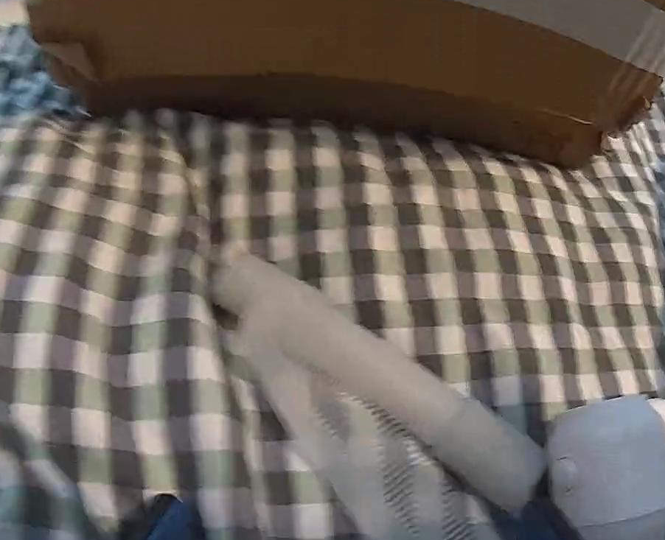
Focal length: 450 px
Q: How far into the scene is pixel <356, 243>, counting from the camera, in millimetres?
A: roughly 163mm
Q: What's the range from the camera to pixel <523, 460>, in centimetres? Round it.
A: roughly 12cm
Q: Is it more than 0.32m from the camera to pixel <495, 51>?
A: nope
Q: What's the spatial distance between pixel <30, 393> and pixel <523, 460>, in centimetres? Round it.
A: roughly 14cm
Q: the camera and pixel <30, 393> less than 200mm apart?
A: yep
